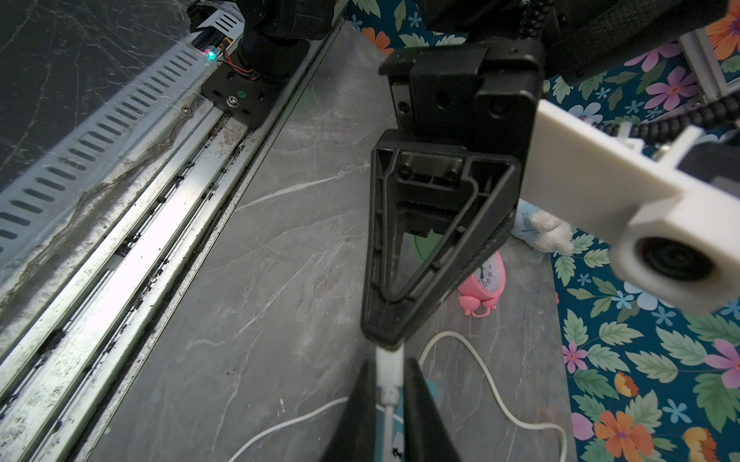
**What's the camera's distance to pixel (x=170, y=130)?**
That's 289 millimeters.

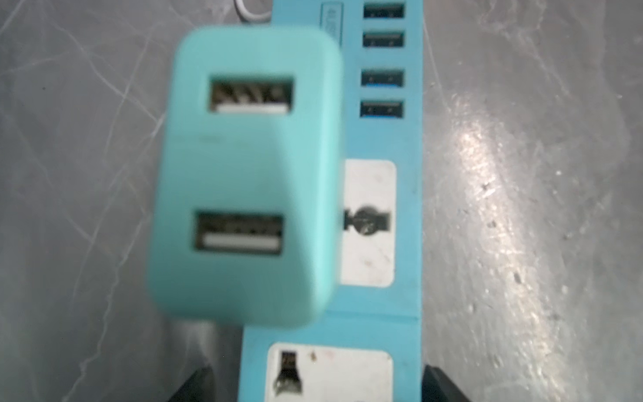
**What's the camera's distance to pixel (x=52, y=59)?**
That's 142 millimeters.

